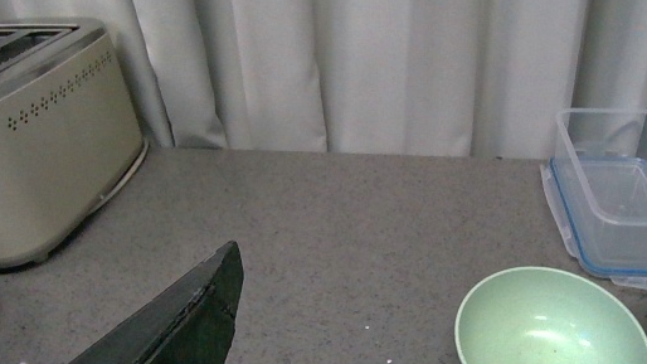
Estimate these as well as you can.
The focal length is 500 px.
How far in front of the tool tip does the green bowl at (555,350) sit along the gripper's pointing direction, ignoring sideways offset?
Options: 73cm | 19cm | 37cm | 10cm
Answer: 19cm
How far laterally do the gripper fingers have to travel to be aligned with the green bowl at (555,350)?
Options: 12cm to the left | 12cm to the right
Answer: 12cm to the right
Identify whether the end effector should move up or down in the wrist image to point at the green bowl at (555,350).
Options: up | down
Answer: down
